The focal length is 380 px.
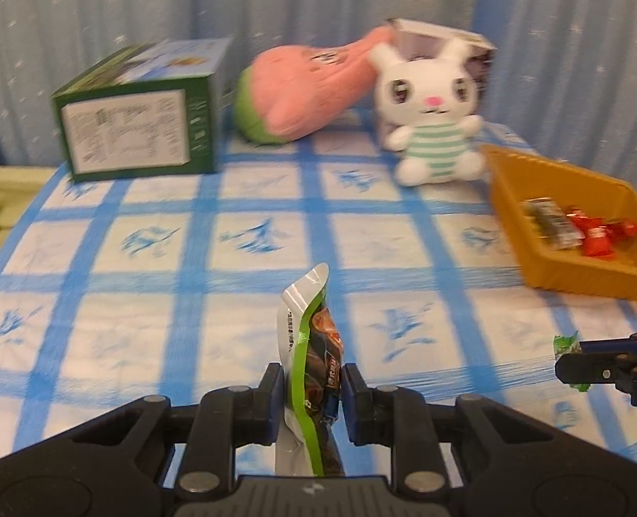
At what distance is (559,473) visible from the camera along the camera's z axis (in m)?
0.053

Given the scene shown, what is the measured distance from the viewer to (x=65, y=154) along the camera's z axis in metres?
0.400

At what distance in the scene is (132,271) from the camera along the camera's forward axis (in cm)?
32.9

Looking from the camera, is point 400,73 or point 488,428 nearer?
point 488,428

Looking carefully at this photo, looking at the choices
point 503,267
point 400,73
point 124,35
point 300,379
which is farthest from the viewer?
point 124,35

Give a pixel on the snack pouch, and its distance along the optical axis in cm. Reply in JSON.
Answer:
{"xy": [311, 360], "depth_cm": 14.1}

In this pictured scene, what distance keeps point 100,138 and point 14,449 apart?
1.163ft

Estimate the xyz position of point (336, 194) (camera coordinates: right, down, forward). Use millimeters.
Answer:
(21, -74, 441)

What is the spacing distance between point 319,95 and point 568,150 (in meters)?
0.603

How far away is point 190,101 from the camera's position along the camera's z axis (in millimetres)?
390

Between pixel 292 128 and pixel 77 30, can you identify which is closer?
pixel 292 128

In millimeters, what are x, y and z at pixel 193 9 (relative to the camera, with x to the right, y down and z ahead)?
(-249, -507, 630)

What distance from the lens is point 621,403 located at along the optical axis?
0.850ft

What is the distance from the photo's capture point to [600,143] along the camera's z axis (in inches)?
25.55

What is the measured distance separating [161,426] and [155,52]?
1.865 feet

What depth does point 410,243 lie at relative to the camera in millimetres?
389

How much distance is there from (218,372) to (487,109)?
73.8cm

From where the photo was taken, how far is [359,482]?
0.059 m
